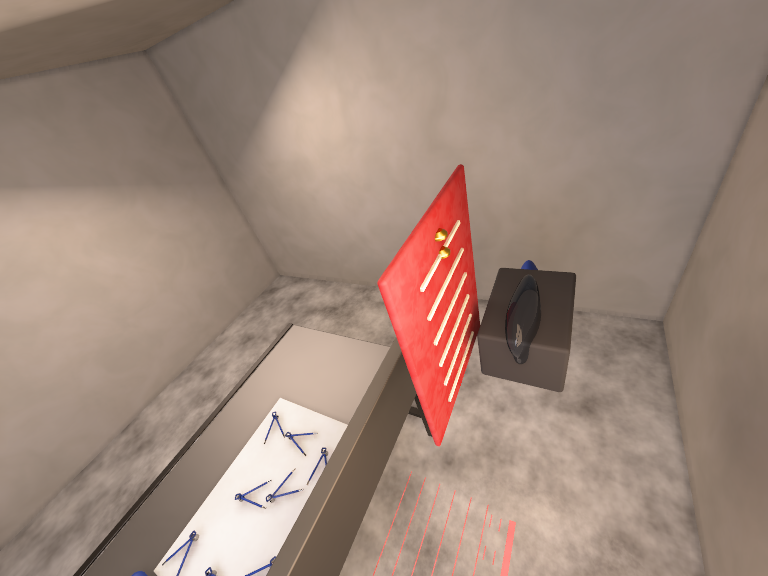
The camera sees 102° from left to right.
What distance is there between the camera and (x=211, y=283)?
10.687ft

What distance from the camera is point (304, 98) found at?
2.229m

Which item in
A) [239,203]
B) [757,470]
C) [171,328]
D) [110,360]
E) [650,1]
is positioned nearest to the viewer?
[757,470]

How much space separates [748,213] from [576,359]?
1.167 meters

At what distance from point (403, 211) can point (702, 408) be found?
2069 mm

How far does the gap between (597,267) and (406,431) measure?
169.2 cm

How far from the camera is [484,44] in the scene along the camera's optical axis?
1.590 m

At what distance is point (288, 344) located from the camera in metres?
1.864

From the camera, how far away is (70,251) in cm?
230.6

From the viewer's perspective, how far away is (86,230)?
237.0 centimetres

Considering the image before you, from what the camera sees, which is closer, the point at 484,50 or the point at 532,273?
the point at 532,273

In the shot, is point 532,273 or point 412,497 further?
point 412,497

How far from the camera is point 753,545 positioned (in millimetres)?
1017

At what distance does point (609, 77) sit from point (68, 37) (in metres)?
2.714

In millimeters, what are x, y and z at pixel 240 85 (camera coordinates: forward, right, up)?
(2391, -1102, 1555)

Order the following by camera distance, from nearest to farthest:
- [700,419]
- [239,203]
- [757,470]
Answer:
[757,470]
[700,419]
[239,203]

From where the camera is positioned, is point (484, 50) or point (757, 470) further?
point (484, 50)

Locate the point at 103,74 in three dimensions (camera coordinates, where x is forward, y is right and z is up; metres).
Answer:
(2.360, -2.126, 1.619)

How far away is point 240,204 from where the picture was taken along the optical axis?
3.401 meters

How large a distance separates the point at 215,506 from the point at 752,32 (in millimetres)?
2815

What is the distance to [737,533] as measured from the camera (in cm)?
110.4

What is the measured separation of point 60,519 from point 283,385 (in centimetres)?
219.4

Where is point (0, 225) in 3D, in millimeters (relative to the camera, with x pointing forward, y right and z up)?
(2009, -2475, 403)
